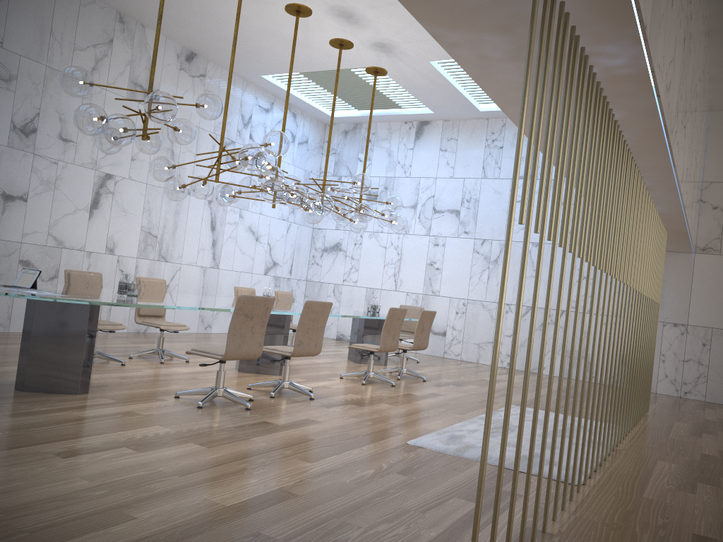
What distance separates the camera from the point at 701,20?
6.54m

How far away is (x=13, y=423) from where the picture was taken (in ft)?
13.6

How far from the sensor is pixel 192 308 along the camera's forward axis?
17.5 feet

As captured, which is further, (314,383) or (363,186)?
(363,186)

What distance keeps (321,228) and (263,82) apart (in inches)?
146

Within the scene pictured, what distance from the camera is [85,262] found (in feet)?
31.4

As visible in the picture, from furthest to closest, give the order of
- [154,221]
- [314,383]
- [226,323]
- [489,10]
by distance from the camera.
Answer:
[226,323] → [154,221] → [314,383] → [489,10]

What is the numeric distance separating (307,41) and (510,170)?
16.1 ft

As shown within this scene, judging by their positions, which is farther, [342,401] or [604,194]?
[342,401]

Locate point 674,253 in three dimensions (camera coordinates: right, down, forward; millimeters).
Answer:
(5495, -316, 10988)

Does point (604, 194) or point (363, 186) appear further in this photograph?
point (363, 186)

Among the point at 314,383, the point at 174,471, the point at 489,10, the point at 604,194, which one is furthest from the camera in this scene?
the point at 314,383

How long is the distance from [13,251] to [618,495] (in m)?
8.04

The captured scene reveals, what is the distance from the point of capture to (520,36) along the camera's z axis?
3.13 m

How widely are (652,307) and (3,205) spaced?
28.0 ft

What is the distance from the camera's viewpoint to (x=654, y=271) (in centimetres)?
741

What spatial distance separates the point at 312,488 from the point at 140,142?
4.42m

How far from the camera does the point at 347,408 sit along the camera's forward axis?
20.0ft

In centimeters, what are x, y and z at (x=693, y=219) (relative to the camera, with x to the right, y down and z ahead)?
(485, -76, 915)

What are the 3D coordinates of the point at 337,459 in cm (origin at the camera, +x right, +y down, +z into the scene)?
(-16, 127, 420)

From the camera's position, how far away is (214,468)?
12.1ft

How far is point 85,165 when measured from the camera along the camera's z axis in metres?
9.42

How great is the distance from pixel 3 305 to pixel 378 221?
7701mm
